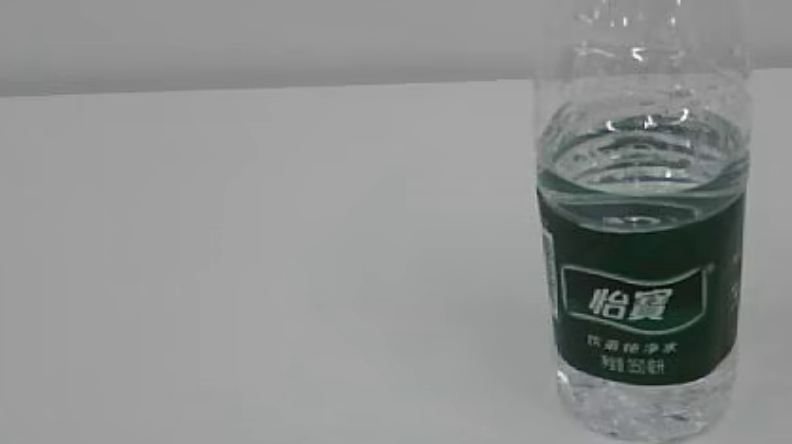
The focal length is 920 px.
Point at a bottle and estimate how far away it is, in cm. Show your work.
Location: (641, 204)
Opposite edges: (535, 182), (747, 182)
Size in pixels = 747 − 535 = 212 px
True size ≈ 5.8 cm
Depth = focal length × true size / size in pixels = 920 × 5.8 / 212 = 25.2 cm
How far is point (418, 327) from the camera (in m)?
0.352
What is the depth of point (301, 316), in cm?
36.0
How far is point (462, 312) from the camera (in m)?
0.358
